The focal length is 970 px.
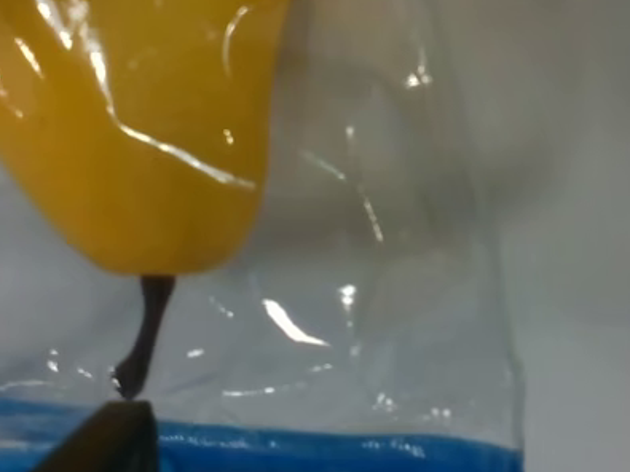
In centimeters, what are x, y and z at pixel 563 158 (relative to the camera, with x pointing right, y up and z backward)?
(4.1, 1.3, -15.8)

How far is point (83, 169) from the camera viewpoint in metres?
0.141

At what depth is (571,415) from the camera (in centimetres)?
16.6

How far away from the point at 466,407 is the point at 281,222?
52 millimetres

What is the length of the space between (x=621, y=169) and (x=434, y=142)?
34mm

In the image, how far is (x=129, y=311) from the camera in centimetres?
22.7

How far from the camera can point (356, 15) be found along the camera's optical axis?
17.5cm

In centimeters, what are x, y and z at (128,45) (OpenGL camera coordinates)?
(-2.6, 2.6, -13.6)

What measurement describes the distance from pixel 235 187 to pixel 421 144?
4.3 cm

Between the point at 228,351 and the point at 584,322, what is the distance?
0.265 feet

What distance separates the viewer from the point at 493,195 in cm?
16.7

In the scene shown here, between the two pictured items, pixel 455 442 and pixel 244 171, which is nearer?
pixel 244 171

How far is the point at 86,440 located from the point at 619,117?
0.305ft

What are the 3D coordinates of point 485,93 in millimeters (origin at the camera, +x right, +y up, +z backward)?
(29, 24, -164)

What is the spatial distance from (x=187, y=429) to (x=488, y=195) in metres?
0.093

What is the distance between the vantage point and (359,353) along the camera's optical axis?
19.0 cm

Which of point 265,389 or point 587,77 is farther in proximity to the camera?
point 265,389

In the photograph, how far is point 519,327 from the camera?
169mm

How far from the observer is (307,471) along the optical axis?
20.2cm

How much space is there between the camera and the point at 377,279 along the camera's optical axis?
0.606 feet
